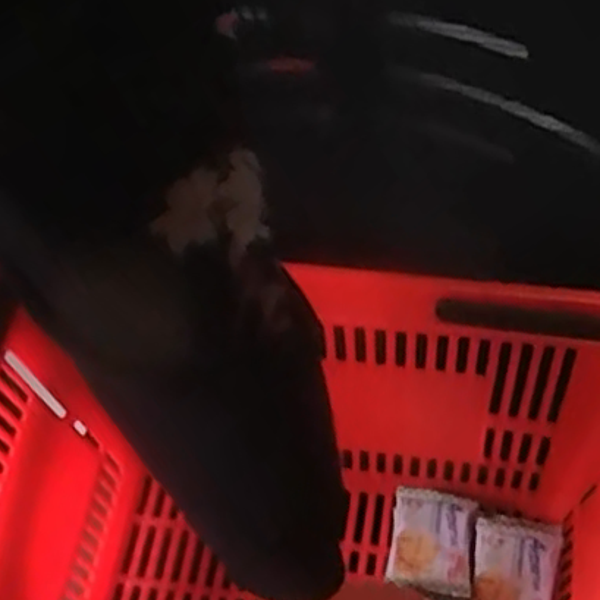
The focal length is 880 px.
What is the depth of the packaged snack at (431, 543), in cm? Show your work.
Endpoints: (437, 490), (424, 592)
True size ≈ 8.4 cm
Size in pixels = √((437 − 424)² + (592 − 490)²) = 103 px
Distance = focal length × true size / size in pixels = 880 × 8.4 / 103 = 71.8 cm
